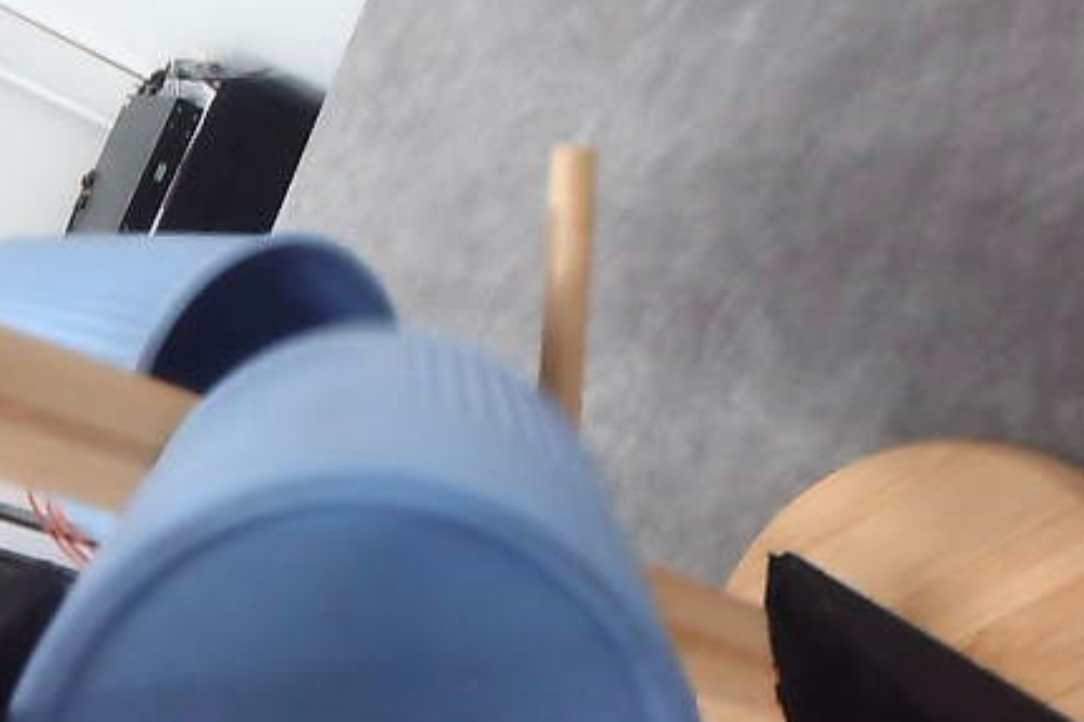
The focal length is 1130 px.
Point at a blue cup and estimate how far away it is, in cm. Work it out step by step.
Position in the image: (355, 683)
Edges: (49, 630), (660, 630)
Span in pixels = 660 - 49 = 611 px
Actual span ≈ 4.7 cm
Distance = focal length × actual span / span in pixels = 1130 × 4.7 / 611 = 8.7 cm
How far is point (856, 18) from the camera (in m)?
0.44
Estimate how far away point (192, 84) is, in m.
1.79
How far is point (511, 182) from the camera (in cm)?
63.0
